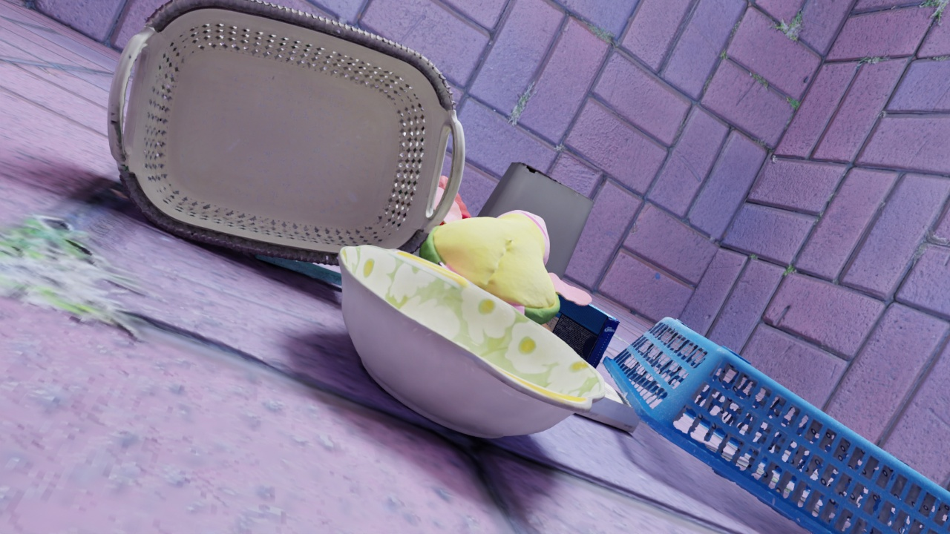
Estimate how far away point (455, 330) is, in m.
0.410
